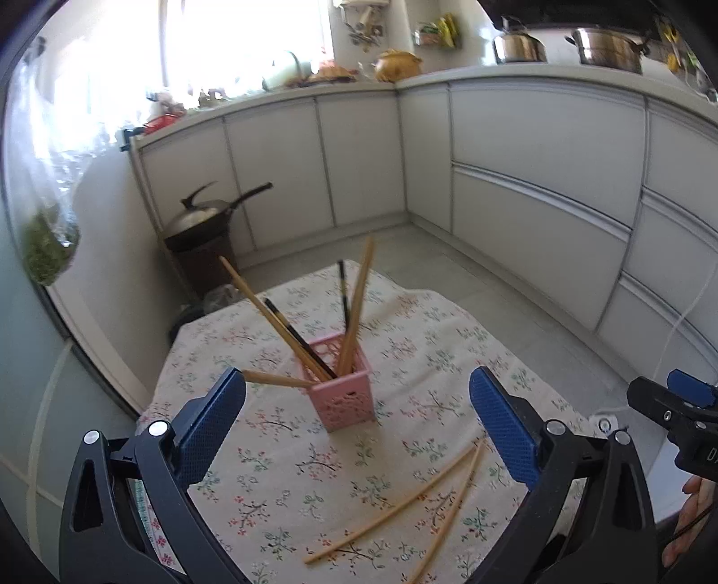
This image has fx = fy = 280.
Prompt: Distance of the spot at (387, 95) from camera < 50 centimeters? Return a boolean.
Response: False

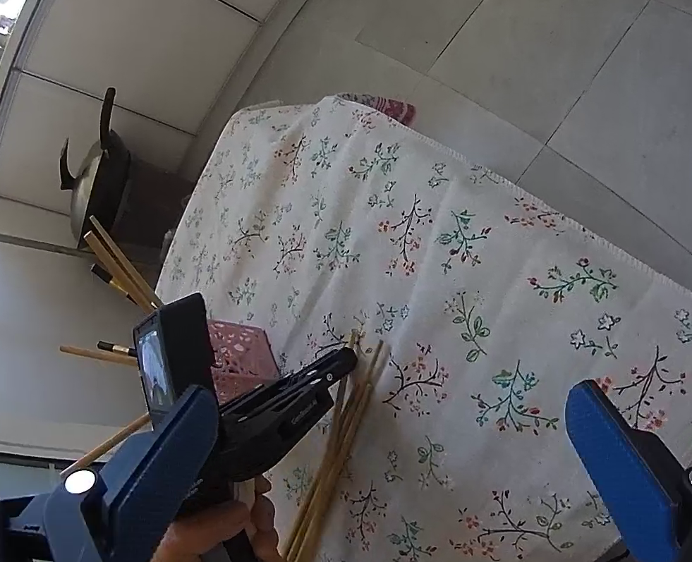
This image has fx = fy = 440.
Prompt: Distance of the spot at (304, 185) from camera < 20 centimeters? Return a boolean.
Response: False

